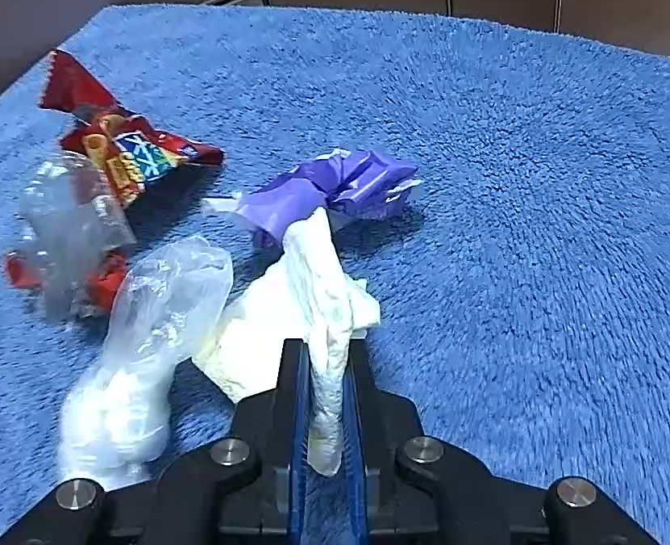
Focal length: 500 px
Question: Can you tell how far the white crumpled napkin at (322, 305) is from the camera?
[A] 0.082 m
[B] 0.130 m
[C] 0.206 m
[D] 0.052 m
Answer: [B]

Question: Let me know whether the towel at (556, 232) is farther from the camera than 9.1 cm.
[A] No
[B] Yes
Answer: [B]

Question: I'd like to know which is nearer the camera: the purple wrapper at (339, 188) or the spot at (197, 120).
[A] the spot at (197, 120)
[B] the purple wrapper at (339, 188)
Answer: [B]

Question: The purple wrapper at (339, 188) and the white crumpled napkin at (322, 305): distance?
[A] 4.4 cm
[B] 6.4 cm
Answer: [B]

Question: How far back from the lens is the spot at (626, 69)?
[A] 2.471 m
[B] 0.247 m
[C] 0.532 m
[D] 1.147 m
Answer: [B]

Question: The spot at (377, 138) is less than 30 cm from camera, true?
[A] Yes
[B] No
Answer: [A]

